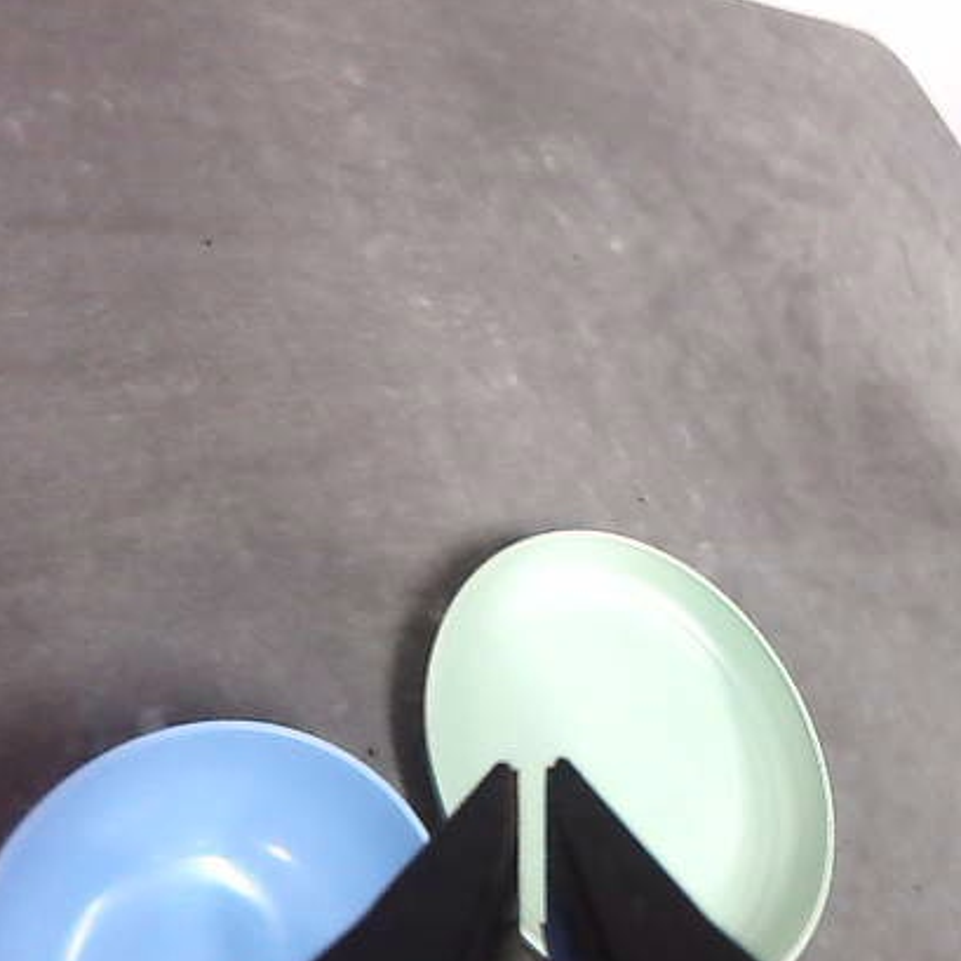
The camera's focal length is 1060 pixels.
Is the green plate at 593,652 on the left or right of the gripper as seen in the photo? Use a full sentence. To grasp the green plate at 593,652, the jaws have to slide right.
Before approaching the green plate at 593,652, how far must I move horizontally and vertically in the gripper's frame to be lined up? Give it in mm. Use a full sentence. In the gripper's own frame, pointing the fingers straight at the green plate at 593,652 calls for a shift of 25 millimetres right and 142 millimetres down.
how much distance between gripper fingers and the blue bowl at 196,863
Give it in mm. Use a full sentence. Right now, the blue bowl at 196,863 is 252 millimetres from the gripper tips.
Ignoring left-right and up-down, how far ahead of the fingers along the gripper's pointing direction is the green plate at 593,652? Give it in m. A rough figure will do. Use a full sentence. The remaining forward travel before the fingers are even with the green plate at 593,652 is 0.32 metres.
